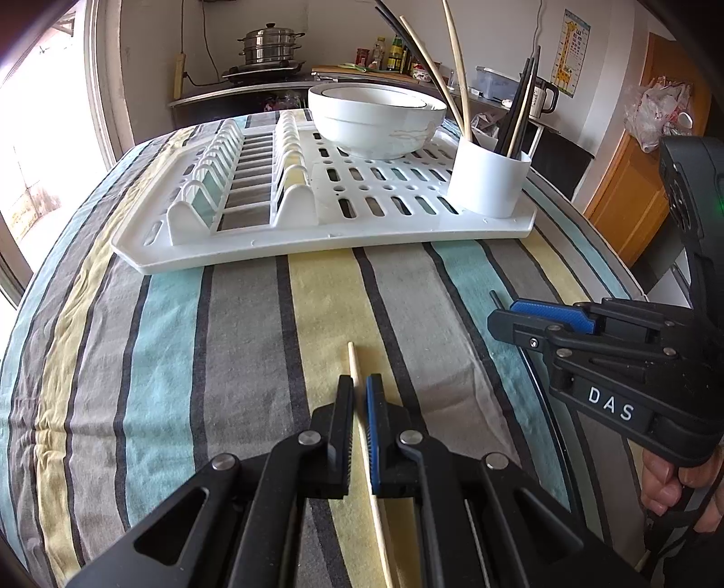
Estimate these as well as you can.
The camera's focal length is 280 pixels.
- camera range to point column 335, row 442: 7.9 centimeters
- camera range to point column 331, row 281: 16.8 centimeters
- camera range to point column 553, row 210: 28.4 centimeters
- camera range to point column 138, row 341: 12.8 centimeters
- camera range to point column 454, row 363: 14.2 centimeters
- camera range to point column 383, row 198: 22.0 centimeters
